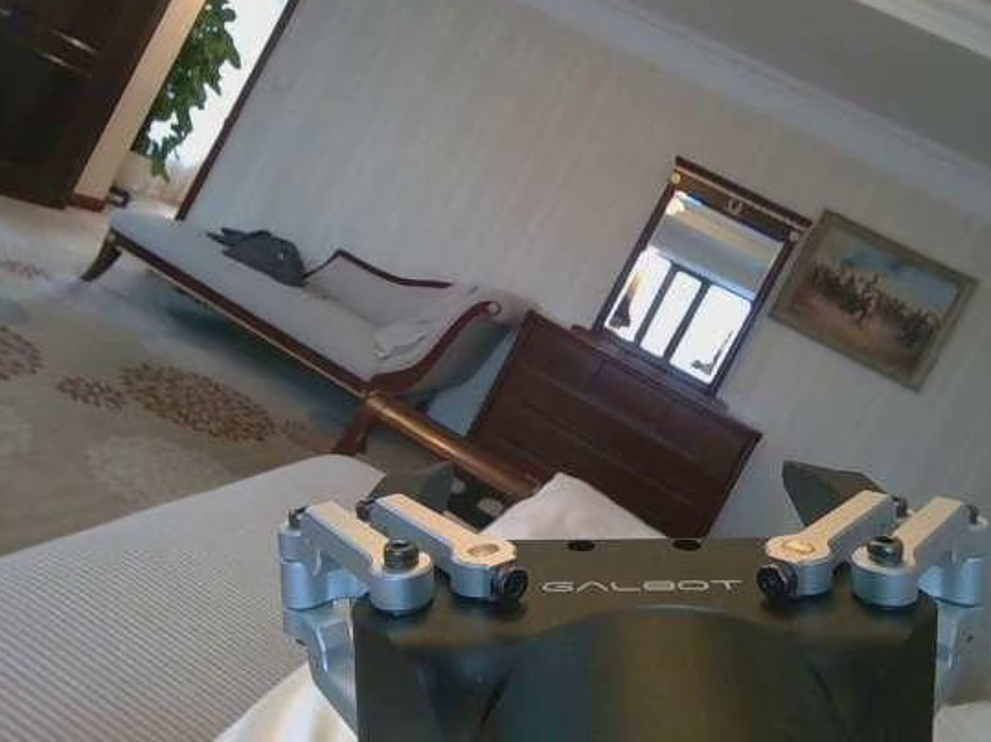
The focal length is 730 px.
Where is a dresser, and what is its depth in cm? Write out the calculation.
Position in the image: (580, 410)
Opposite edges: (502, 371), (728, 494)
Apparent size = √((728 - 502)² + (494 - 371)²) = 257 px
Actual size ≈ 113.1 cm
Distance from the camera = focal length · actual size / apparent size = 730 · 113.1 / 257 = 321.3 cm
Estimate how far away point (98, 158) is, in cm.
433.5
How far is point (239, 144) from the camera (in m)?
3.993
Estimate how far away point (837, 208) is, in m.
3.585
